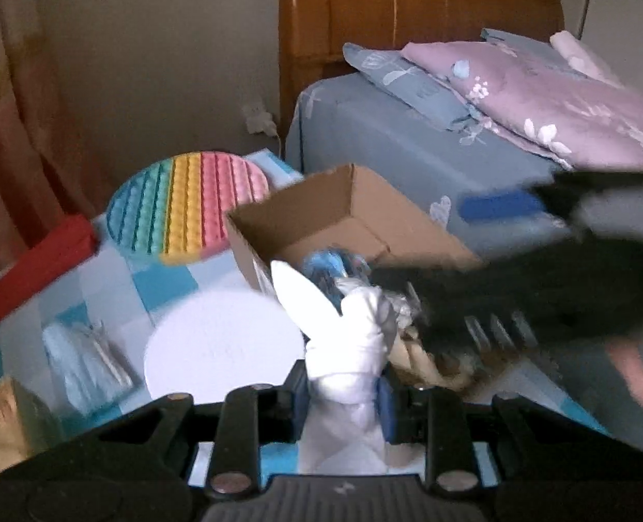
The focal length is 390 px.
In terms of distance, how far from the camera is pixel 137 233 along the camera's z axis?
37.4cm

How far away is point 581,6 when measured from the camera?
169.5cm

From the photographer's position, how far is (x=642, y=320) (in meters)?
0.085

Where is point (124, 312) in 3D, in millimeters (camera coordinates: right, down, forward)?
(-178, 45, 314)

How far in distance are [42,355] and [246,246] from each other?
0.725ft

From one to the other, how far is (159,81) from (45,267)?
0.799m

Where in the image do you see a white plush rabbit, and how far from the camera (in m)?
(348,339), 0.131 m

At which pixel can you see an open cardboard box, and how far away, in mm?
(348, 221), 387 mm

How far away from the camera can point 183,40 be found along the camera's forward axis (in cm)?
88.8

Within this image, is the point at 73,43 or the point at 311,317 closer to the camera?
the point at 311,317

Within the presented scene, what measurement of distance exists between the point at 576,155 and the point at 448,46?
430 mm

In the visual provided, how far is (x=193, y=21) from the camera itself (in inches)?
34.13

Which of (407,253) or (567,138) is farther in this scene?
(567,138)

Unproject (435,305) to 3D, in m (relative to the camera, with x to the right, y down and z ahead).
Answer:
(0.036, 0.014, 0.119)

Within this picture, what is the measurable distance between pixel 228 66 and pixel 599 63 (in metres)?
1.412

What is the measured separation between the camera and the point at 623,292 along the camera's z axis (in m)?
0.087

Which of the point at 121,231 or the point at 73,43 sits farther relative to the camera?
the point at 73,43

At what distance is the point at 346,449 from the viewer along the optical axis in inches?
4.58

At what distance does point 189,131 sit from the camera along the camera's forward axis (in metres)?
1.084
